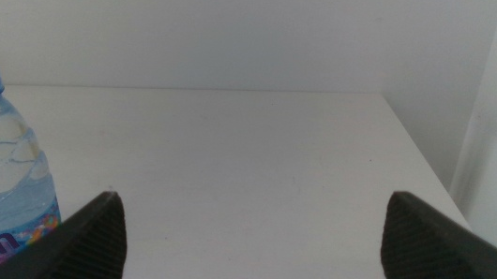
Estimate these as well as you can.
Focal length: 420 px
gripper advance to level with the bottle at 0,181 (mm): 138
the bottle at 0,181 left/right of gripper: left
